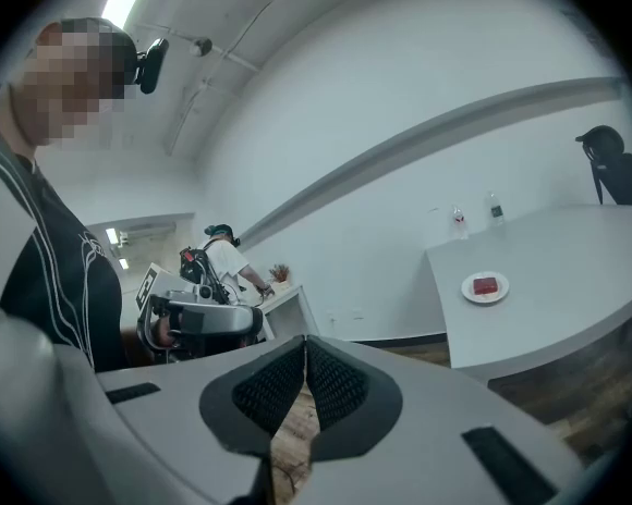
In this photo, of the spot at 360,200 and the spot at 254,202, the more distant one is the spot at 254,202.
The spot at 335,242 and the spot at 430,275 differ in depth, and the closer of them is the spot at 430,275.
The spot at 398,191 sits 105.9 centimeters from the camera.
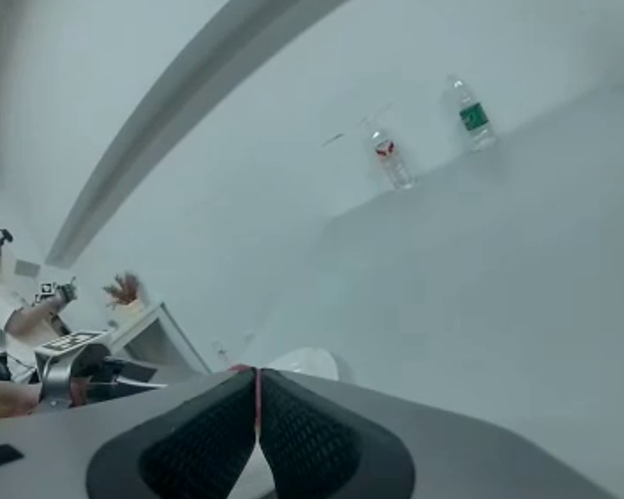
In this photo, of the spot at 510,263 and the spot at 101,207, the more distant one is the spot at 101,207.
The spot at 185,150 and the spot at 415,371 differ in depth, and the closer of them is the spot at 415,371.
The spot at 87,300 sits 176.4 centimeters from the camera.
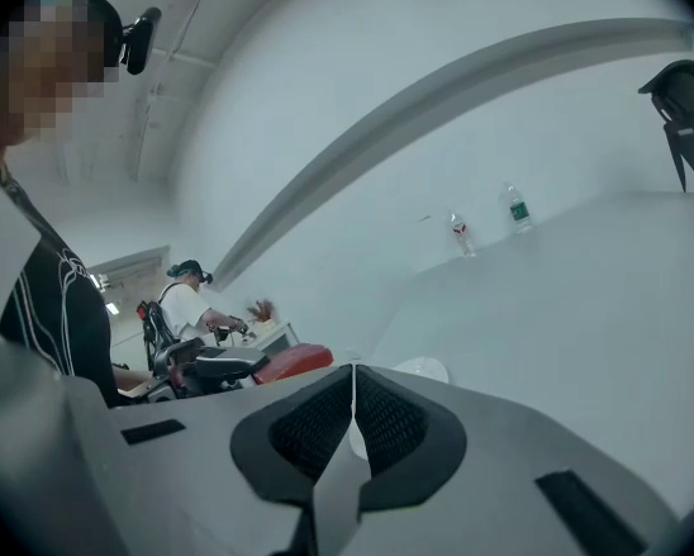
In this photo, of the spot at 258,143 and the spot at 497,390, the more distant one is the spot at 258,143.
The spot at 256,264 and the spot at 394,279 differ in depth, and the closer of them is the spot at 394,279.
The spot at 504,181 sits 62.3 centimeters from the camera.
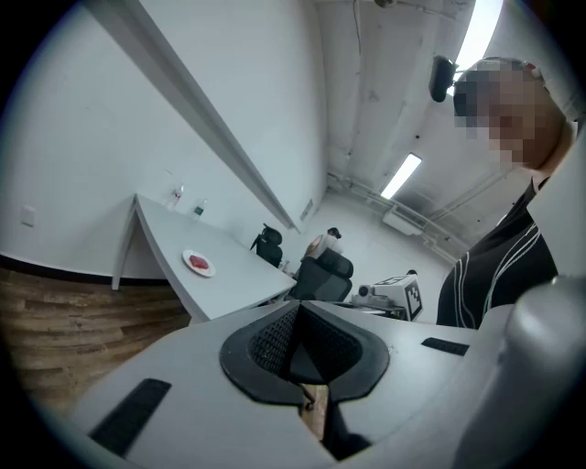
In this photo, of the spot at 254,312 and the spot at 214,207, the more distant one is the spot at 214,207.
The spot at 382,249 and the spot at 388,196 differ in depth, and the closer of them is the spot at 388,196.
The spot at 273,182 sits 168.7 centimeters from the camera.
